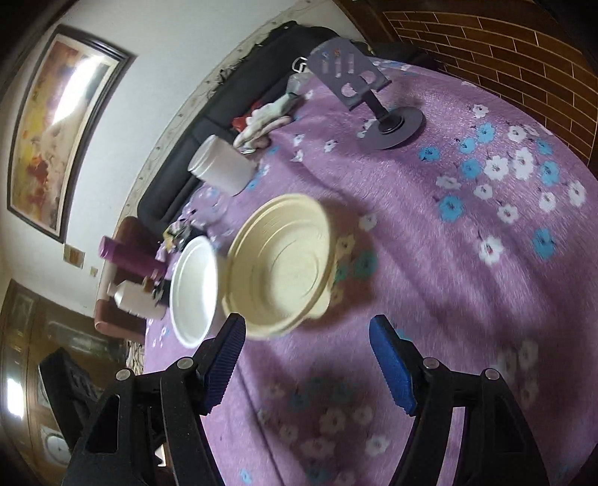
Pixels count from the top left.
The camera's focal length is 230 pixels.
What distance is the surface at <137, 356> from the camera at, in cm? Maybe 169.9 centimeters.
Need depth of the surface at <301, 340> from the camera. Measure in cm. 21.6 centimeters.
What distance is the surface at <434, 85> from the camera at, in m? Roughly 0.186 meters.
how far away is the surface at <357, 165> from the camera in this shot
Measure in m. Depth: 0.229 meters.
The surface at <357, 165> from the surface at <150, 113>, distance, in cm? About 168.7 centimeters.
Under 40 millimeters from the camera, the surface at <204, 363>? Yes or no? no
